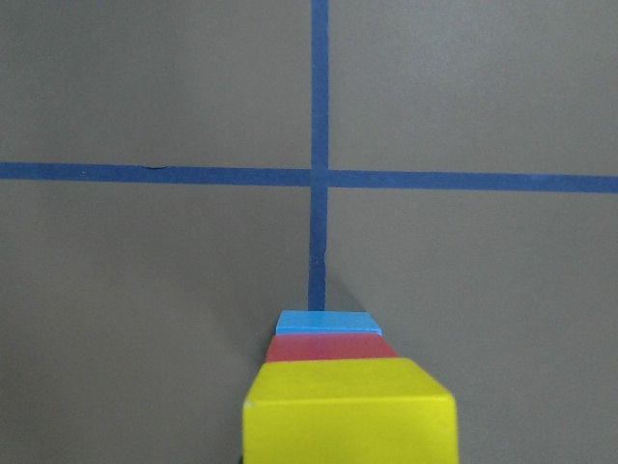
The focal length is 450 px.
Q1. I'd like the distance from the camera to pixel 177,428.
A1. 10.3 inches

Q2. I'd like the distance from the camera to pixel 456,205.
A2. 10.2 inches

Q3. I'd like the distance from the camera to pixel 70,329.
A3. 10.3 inches

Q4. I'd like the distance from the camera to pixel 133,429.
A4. 10.3 inches

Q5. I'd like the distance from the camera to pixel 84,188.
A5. 10.3 inches

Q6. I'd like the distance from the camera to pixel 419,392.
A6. 4.7 inches

